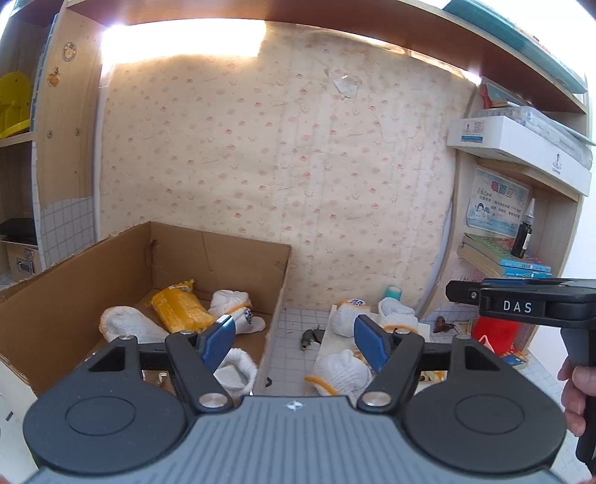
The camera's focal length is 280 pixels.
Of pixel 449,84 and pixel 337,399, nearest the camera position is pixel 337,399.
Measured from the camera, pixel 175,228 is 383mm away.
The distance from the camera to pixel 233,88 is 333mm.
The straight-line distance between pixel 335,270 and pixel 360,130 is 217mm.
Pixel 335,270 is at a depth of 435mm.
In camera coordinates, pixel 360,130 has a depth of 354mm.
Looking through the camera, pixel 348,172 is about 377mm away.
